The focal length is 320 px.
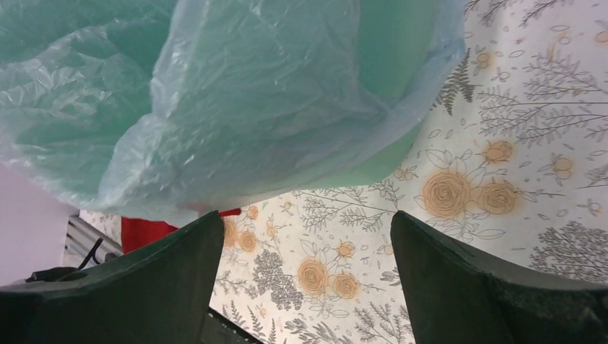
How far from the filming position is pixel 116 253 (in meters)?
0.609

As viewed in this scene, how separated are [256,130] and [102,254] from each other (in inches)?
26.40

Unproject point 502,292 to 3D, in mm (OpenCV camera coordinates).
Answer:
(39, 24, 62)

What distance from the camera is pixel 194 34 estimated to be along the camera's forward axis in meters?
0.086

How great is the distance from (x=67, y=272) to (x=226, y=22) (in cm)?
55.4

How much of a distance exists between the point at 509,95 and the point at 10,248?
0.907 m

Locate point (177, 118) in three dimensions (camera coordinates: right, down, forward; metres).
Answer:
(-0.038, -0.016, 0.095)

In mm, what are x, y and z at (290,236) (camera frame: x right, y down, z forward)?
(-16, 78, 382)

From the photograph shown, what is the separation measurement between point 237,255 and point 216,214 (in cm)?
31.2

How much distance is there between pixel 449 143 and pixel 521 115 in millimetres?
58

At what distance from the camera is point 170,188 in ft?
0.363

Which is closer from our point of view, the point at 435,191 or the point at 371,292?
the point at 435,191

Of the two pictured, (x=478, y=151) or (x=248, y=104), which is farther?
(x=478, y=151)

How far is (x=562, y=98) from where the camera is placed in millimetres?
243

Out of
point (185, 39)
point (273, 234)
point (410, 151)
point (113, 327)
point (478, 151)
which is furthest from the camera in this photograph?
point (273, 234)

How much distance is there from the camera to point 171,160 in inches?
4.05

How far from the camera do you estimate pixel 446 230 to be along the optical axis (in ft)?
0.936

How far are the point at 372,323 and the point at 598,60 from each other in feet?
0.960

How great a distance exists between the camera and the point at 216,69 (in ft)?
0.303

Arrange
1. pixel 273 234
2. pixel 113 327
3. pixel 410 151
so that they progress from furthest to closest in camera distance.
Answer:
pixel 273 234
pixel 410 151
pixel 113 327

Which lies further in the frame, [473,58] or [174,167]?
[473,58]

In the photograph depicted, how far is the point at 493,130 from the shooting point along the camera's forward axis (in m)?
0.268

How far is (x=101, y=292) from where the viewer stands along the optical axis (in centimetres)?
6.2
